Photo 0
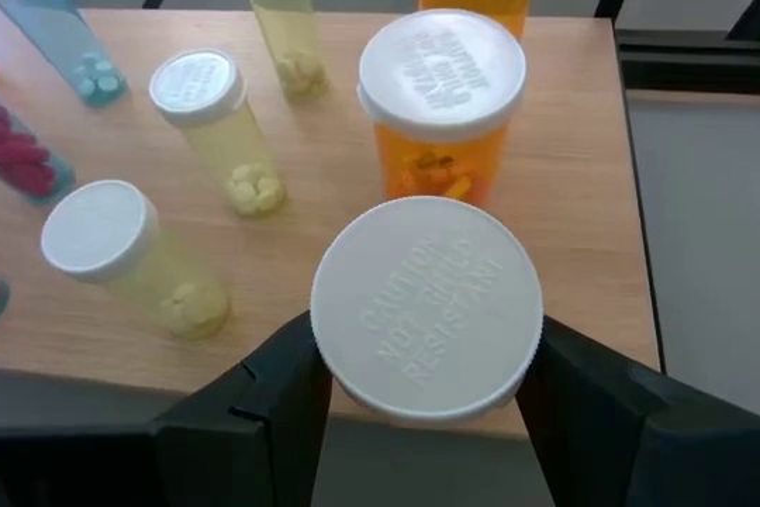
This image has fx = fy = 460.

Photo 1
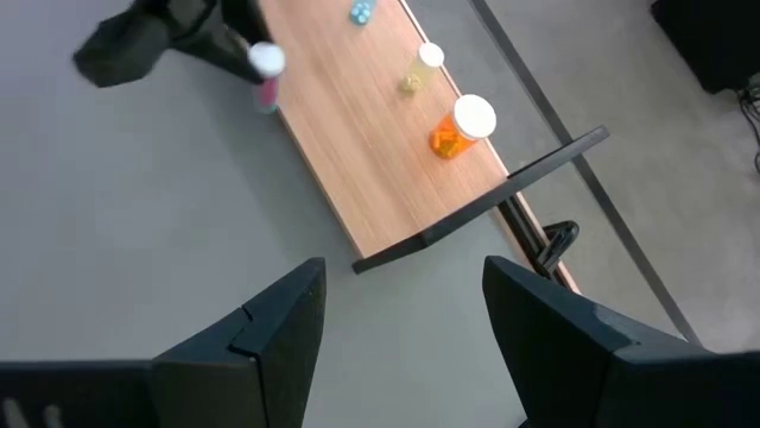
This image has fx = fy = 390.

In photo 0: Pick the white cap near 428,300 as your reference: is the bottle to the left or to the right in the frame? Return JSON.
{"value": "left"}

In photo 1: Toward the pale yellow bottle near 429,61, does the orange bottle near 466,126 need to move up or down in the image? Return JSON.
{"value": "up"}

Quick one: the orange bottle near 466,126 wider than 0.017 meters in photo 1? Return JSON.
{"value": true}

